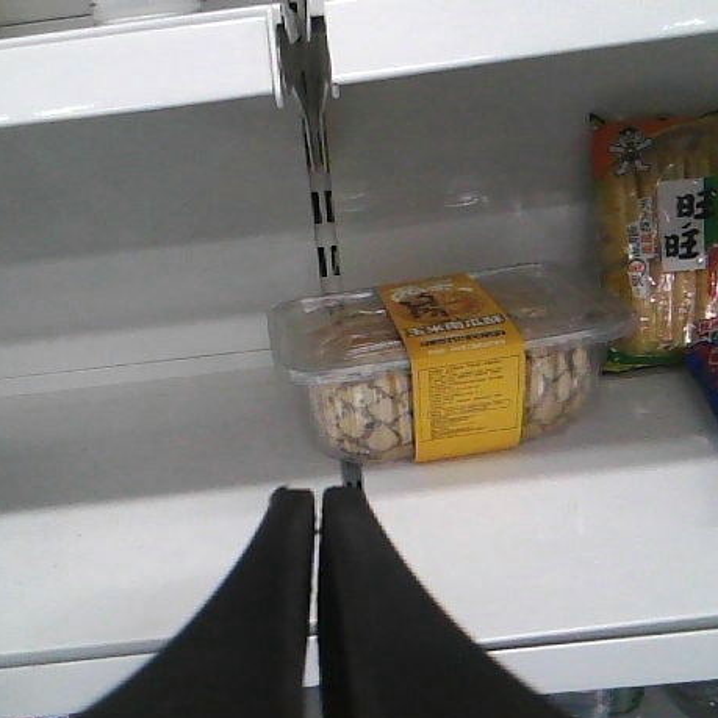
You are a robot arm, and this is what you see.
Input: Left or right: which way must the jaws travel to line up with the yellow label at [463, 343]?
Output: right
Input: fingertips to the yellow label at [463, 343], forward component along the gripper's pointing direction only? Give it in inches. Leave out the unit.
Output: 14.2
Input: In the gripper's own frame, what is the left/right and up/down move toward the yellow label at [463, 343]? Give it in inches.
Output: right by 3.7, down by 4.0
